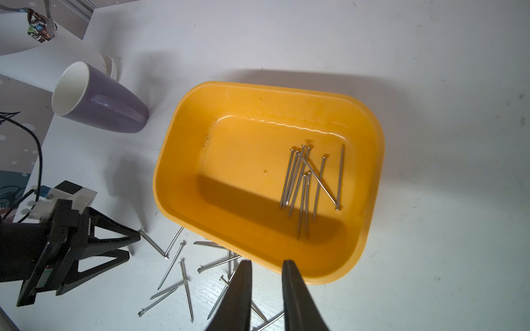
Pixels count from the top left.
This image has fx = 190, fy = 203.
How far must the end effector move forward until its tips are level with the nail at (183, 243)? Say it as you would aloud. thirteen centimetres
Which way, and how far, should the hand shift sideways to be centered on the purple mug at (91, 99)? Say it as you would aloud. left: twenty-five centimetres
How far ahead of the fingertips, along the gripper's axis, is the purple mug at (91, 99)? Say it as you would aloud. twenty centimetres
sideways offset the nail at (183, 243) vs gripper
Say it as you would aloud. left: twelve centimetres
